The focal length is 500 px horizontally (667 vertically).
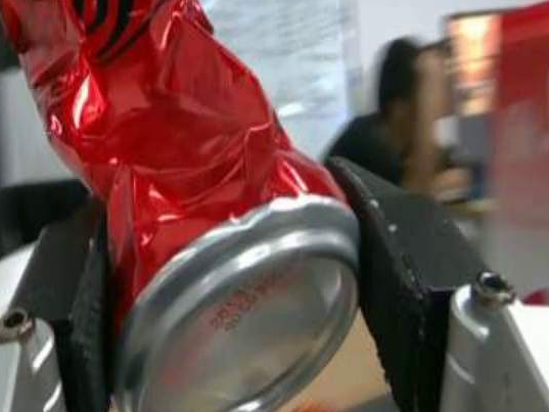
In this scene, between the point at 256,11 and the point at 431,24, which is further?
the point at 431,24

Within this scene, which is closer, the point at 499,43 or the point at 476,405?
the point at 476,405

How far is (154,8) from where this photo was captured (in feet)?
0.362

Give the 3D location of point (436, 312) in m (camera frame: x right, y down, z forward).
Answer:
(0.026, 0.013, 0.089)

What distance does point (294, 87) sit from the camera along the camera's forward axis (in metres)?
2.897

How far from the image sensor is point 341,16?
10.074ft

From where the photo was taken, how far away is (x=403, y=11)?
3.445 metres

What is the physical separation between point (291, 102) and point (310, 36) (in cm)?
32.2

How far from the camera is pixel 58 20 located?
10.8 centimetres

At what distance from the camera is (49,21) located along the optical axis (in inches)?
4.30

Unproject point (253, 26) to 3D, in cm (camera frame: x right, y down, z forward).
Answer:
(-12.6, -73.8, 271.2)

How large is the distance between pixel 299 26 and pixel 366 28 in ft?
1.928

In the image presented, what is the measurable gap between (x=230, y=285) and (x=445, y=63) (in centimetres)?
166.1

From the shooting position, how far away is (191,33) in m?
0.110

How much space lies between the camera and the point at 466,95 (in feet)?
5.370

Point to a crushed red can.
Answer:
[147, 132]

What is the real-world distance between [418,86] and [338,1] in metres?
1.414

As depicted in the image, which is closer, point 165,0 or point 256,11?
point 165,0
